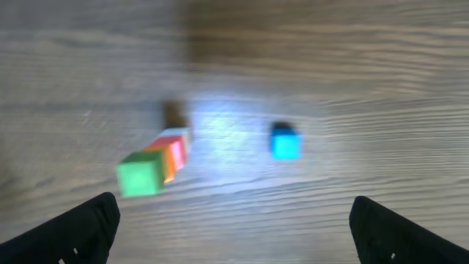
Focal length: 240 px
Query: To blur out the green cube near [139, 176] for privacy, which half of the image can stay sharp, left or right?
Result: right
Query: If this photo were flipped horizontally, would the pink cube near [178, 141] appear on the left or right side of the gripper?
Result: right
